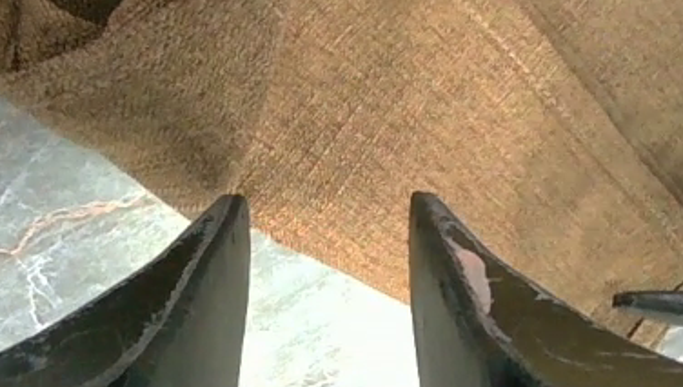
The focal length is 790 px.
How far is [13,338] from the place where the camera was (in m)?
0.18

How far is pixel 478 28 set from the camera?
0.17 m

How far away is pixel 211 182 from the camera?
0.515 ft

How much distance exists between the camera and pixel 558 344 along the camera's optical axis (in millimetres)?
81

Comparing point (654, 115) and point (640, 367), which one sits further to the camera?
point (654, 115)

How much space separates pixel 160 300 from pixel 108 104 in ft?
0.17

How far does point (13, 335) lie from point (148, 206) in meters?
0.04

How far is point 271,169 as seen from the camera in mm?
170

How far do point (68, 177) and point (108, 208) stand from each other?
13mm

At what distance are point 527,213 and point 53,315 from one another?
0.418 feet

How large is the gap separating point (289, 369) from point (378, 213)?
0.06 meters

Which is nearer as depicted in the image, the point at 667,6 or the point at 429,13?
the point at 429,13

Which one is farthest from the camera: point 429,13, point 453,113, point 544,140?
point 544,140

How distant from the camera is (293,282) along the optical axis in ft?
0.69

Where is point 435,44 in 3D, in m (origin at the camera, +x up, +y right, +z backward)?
(0.033, 0.020, -0.171)

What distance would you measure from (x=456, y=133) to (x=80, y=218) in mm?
89

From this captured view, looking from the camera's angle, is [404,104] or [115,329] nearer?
[115,329]

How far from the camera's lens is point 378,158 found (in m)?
0.18

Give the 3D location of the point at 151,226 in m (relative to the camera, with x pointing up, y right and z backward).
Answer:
(-0.007, -0.043, -0.179)

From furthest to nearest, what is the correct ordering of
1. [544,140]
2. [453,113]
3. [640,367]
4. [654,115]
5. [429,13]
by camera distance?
1. [654,115]
2. [544,140]
3. [453,113]
4. [429,13]
5. [640,367]

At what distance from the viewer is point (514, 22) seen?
0.18 metres

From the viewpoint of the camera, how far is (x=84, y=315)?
91 mm

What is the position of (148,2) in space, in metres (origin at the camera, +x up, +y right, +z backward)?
(0.032, -0.032, -0.127)
